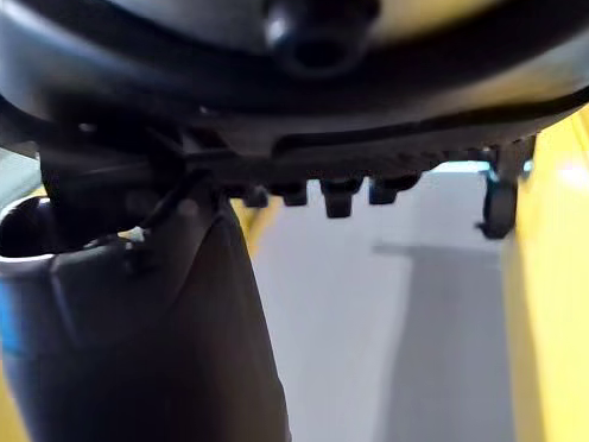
Guess how far point (190, 367) is from the lens. Use millimeters. A rough figure will do. Answer: about 60 mm
Length of the straight line joining point (468, 156) and point (191, 149)? Use millimeters. A rough figure will do. Answer: about 58 mm
Distance of point (190, 367) relative to point (247, 371)? Use millimeters. A rough figure will do. Answer: about 14 mm
I'd like to know the distance between point (201, 166) and point (87, 254). Use millimeters. A rough figure will do. Answer: about 26 mm
Please report the distance between the lens and point (87, 254). Use millimeters. A rough figure will do. Answer: about 51 mm
